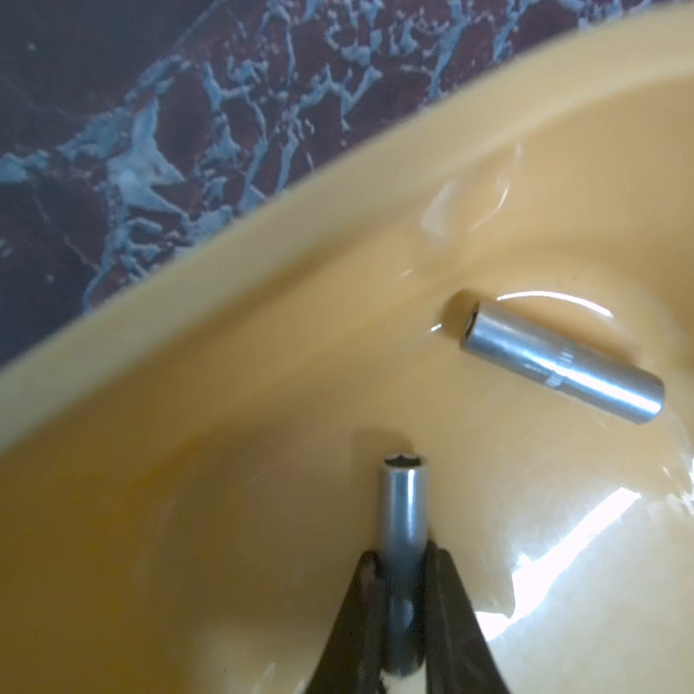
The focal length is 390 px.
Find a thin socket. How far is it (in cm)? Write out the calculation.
Location: (525, 348)
Endpoints: (468, 322), (661, 407)
Size in pixels = sqrt((661 - 468)^2 + (407 - 322)^2) = 211 px
True size ≈ 4.7 cm
Depth = focal length * true size / size in pixels = 390 * 4.7 / 211 = 8.7 cm
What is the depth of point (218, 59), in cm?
9.7
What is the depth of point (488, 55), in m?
0.097
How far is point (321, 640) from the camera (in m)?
0.096
